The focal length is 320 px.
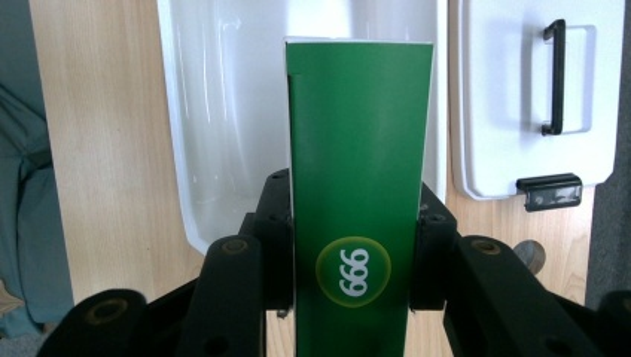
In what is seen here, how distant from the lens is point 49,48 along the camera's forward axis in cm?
29.3

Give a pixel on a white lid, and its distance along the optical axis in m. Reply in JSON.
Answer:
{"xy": [512, 89], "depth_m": 0.324}

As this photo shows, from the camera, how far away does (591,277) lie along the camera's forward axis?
111.3 cm

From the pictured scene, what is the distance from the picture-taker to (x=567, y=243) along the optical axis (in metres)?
0.40

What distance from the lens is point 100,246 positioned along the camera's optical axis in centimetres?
32.6

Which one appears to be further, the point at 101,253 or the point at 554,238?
the point at 554,238

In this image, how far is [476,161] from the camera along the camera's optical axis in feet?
1.09

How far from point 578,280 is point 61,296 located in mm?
662

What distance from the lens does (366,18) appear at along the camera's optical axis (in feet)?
1.05

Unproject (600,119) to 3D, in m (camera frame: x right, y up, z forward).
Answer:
(0.305, 0.062, 0.343)

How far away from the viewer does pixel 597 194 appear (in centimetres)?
106.4

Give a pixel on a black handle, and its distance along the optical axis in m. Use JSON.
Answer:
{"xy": [555, 78], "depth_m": 0.304}

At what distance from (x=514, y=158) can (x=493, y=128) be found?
0.04 m

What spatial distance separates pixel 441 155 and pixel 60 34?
0.35m

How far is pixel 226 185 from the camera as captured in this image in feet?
1.08

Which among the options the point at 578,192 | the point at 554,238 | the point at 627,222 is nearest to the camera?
the point at 578,192

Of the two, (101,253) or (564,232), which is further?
(564,232)

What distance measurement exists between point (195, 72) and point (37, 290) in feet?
1.19

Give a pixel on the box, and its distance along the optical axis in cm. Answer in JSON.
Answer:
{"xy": [360, 195], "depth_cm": 7.6}

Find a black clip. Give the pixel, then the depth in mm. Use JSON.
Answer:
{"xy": [548, 192], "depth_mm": 336}

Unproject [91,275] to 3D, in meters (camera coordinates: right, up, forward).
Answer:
(-0.229, -0.101, 0.330)
